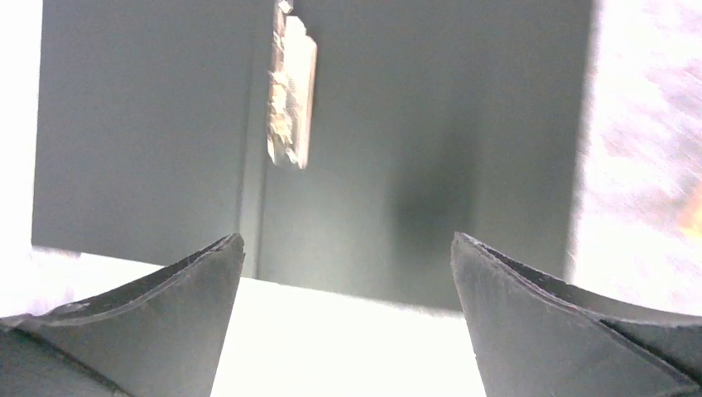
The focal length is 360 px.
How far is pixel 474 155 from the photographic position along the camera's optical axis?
0.262 meters

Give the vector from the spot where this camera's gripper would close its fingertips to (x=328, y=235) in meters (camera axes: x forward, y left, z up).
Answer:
(0.139, 0.016, -0.011)

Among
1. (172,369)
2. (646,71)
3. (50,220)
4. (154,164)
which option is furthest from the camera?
(50,220)

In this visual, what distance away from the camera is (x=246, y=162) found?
0.305m

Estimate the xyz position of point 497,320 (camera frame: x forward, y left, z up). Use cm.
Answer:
(10.4, -4.3, -3.5)

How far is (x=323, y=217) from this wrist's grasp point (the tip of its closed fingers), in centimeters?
14.1

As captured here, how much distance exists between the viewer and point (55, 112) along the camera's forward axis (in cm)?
35.4

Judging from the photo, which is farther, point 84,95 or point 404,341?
point 84,95

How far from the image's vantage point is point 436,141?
0.268 meters

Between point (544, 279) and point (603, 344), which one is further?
point (544, 279)

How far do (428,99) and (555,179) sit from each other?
0.348 feet

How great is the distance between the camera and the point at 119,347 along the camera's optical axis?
7.0cm

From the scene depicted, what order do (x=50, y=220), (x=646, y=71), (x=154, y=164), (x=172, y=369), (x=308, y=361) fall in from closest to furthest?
(x=172, y=369) → (x=646, y=71) → (x=308, y=361) → (x=154, y=164) → (x=50, y=220)

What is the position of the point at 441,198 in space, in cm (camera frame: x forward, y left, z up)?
(26.7, -6.9, 0.1)

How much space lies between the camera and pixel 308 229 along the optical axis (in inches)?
11.52

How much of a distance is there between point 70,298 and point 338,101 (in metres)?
0.329

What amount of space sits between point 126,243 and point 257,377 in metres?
0.176

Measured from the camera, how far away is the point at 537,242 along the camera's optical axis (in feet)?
0.827

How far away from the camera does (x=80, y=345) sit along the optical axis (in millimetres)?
60

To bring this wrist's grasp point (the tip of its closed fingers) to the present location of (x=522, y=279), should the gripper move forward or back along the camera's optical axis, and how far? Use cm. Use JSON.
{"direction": "back", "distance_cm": 5.5}

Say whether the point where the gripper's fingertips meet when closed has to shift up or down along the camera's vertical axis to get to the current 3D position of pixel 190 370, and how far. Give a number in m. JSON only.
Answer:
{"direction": "down", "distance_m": 0.031}

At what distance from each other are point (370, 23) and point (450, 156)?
0.400 feet

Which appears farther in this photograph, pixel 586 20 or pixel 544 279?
pixel 586 20

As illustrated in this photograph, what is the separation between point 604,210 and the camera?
242mm

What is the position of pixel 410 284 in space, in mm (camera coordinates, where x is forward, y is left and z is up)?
(273, -47, -65)

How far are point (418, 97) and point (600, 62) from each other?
0.406 ft

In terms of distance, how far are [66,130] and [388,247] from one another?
1.105 feet
